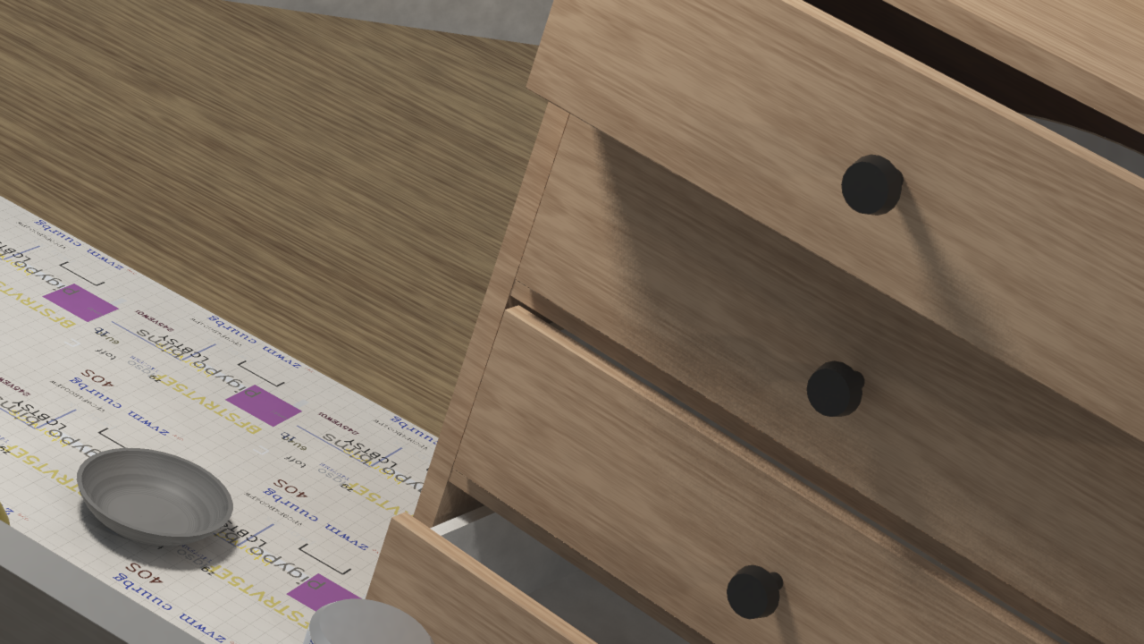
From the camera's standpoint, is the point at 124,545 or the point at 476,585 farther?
the point at 124,545

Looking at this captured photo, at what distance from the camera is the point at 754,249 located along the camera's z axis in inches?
50.30

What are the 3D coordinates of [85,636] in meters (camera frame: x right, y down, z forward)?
(-0.152, 0.098, 0.799)

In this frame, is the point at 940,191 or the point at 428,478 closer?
the point at 940,191

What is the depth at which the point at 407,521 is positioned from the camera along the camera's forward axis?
1.388 metres

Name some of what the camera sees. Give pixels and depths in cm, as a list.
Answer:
- bowl (154, 495): 155.3 cm

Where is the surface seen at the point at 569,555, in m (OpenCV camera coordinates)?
(-0.001, 0.128, 1.398)

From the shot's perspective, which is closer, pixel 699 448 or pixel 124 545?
pixel 699 448

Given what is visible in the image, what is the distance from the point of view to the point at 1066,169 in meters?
1.118

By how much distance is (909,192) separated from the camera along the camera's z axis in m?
1.165

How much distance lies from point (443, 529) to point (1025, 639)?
35.5 cm

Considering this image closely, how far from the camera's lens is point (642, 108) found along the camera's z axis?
123.9 centimetres

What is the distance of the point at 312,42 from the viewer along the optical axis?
416.8 cm

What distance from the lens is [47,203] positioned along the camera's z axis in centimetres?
336.2

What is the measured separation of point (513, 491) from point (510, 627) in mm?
80

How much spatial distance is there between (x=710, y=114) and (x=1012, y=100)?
9.41 inches

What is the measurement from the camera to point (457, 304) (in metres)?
3.470

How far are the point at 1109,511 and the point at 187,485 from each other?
609 millimetres
